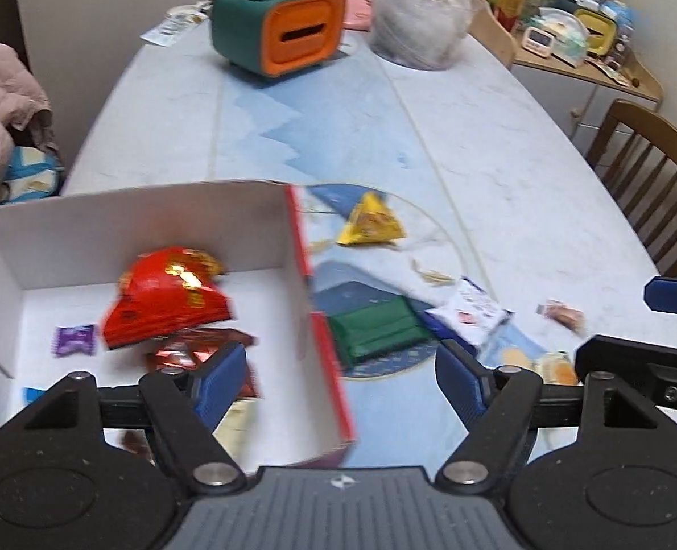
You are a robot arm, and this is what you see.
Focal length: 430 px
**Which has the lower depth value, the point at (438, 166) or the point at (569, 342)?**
the point at (569, 342)

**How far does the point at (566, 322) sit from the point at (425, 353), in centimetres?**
16.9 cm

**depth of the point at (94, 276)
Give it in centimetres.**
35.0 cm

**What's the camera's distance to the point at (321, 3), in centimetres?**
56.7 cm

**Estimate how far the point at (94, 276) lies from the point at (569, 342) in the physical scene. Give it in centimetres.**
47.4 cm

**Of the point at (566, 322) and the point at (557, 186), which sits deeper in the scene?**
the point at (557, 186)

